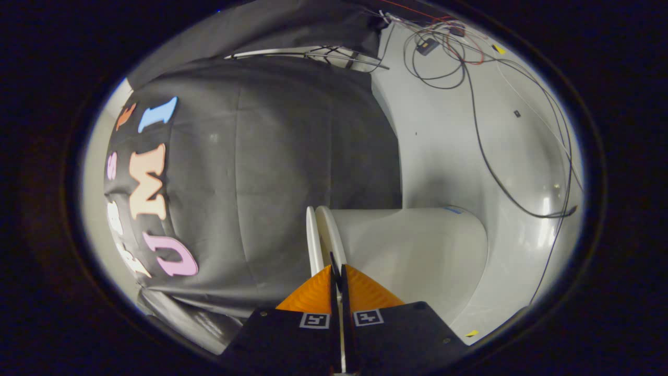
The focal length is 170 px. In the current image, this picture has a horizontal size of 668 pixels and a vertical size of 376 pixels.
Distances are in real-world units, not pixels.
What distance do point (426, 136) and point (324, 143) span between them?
30.1 centimetres

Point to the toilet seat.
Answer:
(330, 234)

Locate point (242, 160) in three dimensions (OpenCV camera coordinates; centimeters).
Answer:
(-29.6, -11.1, 44.7)

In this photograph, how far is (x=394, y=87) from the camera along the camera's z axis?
46.7cm

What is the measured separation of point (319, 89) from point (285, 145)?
26.4 centimetres

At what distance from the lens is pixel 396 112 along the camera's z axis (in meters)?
0.493

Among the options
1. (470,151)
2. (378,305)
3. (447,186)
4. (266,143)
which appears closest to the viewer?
(378,305)

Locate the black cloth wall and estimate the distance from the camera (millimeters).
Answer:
[271,173], 472 millimeters

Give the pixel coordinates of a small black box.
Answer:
(427, 47)

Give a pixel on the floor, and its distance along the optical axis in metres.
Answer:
(459, 136), 0.268 metres

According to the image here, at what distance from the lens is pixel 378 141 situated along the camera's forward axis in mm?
525

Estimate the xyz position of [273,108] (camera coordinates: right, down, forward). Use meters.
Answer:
(-0.205, -0.301, 0.439)

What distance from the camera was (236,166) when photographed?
0.447 meters

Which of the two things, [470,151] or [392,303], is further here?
[470,151]

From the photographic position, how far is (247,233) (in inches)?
19.24

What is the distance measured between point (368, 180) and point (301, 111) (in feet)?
1.102

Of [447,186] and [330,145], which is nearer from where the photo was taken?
[447,186]

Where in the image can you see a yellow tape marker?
(472, 332)

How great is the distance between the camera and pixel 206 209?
449mm

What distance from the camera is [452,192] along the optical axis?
31.0 centimetres

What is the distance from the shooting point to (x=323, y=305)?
0.076 m

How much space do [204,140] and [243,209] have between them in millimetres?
311
